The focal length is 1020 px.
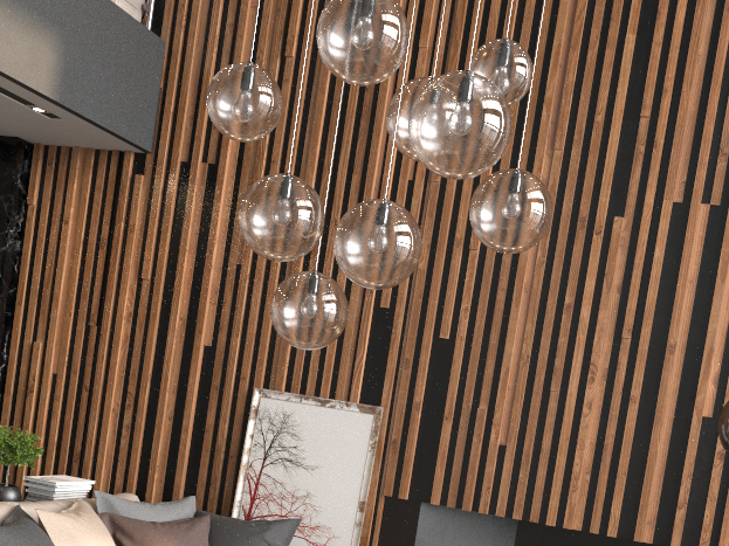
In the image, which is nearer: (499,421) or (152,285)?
(499,421)

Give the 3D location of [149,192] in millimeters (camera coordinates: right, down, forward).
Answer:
(-1193, -433, 5872)

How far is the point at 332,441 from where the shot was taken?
524 centimetres

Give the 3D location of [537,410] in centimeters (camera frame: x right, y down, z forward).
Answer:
(85, 67, 498)

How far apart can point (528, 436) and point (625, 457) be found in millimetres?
478

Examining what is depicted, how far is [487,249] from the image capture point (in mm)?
5197

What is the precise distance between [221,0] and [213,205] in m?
1.10

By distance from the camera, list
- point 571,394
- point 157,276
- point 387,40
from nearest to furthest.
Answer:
point 387,40
point 571,394
point 157,276

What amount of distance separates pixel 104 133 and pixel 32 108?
42 cm

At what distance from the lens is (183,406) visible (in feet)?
18.4

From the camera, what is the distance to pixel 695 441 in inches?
185

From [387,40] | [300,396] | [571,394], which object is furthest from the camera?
[300,396]

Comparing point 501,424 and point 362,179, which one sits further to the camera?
point 362,179

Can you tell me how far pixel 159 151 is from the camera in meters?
5.85

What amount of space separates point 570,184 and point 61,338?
295cm

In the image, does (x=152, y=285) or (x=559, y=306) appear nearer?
(x=559, y=306)

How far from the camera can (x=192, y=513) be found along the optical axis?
507 centimetres

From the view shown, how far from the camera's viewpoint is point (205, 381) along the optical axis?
5586 millimetres

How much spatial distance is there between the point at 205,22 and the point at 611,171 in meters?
2.37

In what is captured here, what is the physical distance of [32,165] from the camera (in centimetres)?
610

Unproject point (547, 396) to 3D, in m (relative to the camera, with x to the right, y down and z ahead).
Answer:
(0.90, 0.60, 4.99)

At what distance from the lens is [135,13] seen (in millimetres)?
5846

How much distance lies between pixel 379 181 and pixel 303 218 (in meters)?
2.64
